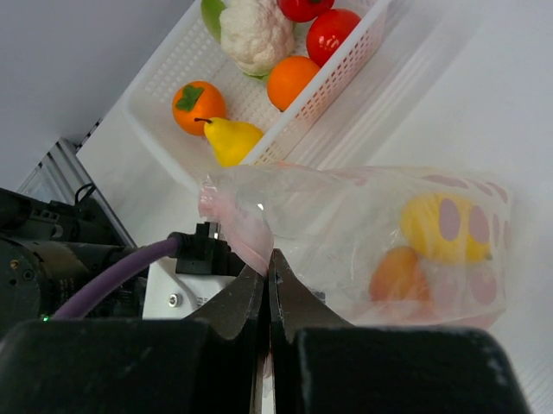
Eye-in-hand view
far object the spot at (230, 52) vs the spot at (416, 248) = The spot at (230, 52)
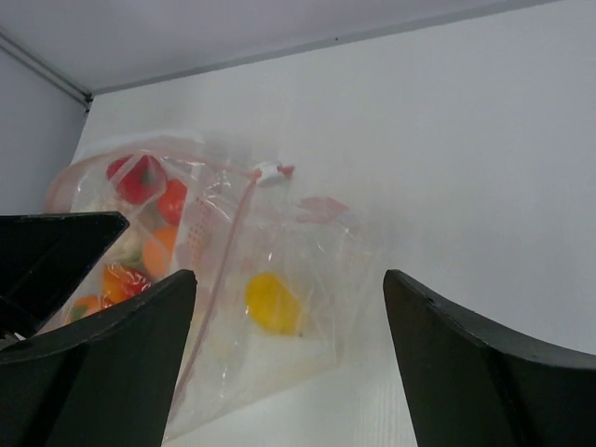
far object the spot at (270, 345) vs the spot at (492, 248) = The spot at (270, 345)
